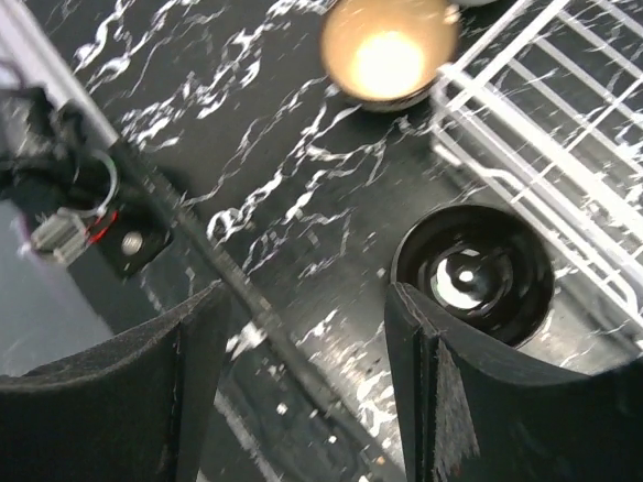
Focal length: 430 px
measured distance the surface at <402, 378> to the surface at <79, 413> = 91 millimeters
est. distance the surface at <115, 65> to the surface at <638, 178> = 510 millimeters
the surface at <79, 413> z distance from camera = 59 millimeters
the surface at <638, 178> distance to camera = 341 millimeters
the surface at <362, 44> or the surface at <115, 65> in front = the surface at <362, 44>
